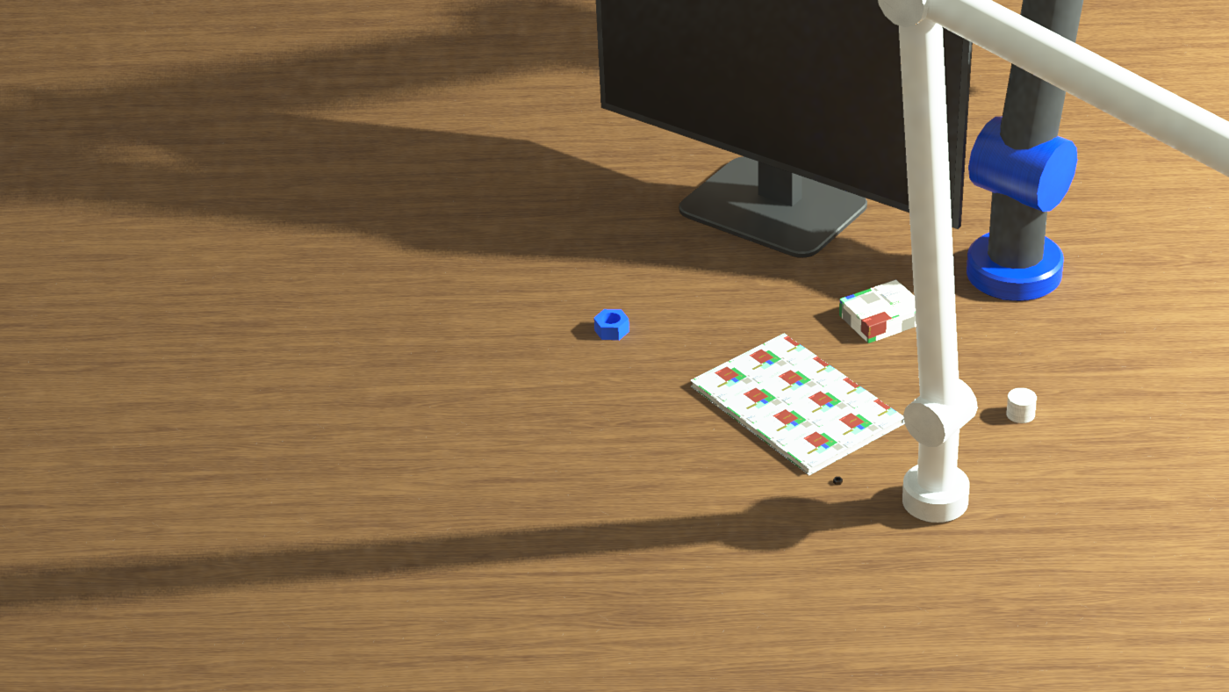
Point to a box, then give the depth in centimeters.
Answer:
[880,311], 287.7 centimeters

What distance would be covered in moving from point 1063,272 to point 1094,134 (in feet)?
1.156

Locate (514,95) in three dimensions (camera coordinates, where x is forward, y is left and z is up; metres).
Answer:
(3.398, 0.149, 0.374)

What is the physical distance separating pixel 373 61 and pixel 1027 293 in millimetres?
1131

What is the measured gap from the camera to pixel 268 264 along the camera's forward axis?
306.3cm

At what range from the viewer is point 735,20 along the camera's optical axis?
9.792 ft

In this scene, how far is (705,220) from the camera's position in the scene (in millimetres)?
3092

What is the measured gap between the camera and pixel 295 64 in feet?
11.480

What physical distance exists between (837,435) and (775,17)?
1.907ft

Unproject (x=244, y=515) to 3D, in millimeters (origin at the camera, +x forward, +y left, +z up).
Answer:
(2649, 430, -196)

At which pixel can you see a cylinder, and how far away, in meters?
(1021,405), 2.712 meters

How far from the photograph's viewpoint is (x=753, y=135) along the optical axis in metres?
3.070

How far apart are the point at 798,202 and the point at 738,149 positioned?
0.360 feet

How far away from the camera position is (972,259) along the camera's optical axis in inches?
116.07

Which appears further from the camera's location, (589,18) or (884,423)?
(589,18)

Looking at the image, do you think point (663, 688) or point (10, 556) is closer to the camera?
point (663, 688)

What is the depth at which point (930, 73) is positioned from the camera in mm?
2291

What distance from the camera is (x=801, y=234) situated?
305.4cm

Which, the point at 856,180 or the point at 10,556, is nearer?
the point at 10,556
